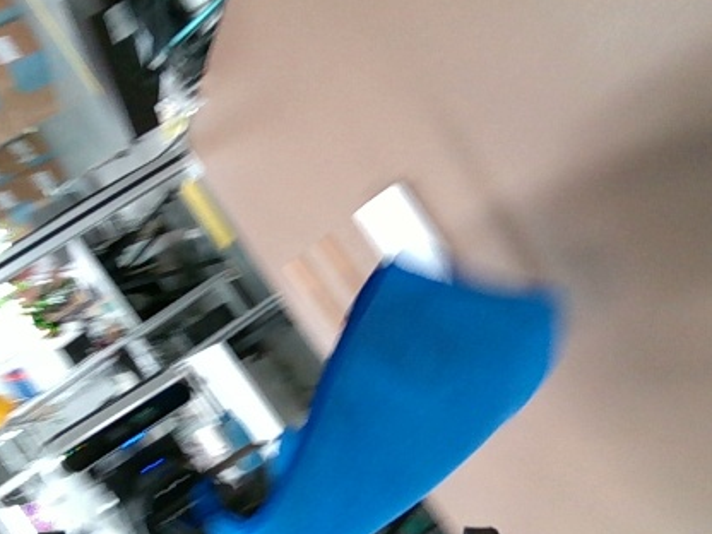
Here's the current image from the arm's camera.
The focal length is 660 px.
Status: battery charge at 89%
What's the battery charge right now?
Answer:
89%
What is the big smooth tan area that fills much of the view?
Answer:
It looks like the top of a table or workbench.
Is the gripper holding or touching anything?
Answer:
Possibly the white object at its tip
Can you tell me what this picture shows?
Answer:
A blurry, tilted view of a tan surface with a blue gripper-like piece over it, a small white object near its tip, and a cluttered workspace with metal frames and boxes in the background.
At what distance from the camera does pixel (654, 492) appear?
Answer:
Approx. 0.711 m
